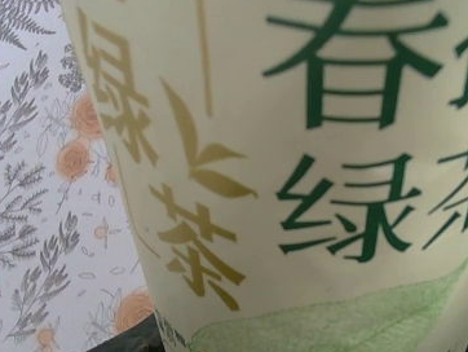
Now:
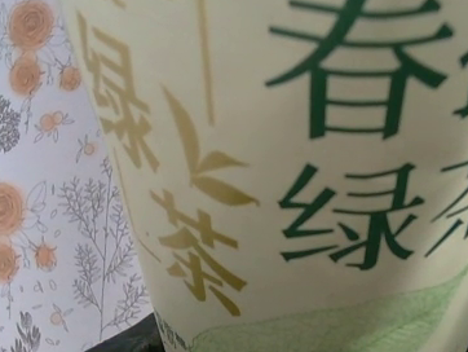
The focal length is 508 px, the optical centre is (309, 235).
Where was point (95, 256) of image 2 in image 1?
hidden
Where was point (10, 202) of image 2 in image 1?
hidden
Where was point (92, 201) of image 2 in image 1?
hidden
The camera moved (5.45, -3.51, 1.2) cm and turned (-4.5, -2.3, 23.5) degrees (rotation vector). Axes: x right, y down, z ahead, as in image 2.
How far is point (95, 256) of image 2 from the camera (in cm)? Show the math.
In image 1: hidden, so can't triangulate
Estimated depth ≈ 38.4 cm
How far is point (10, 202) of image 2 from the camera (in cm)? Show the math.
In image 1: hidden, so can't triangulate
Estimated depth ≈ 39.6 cm
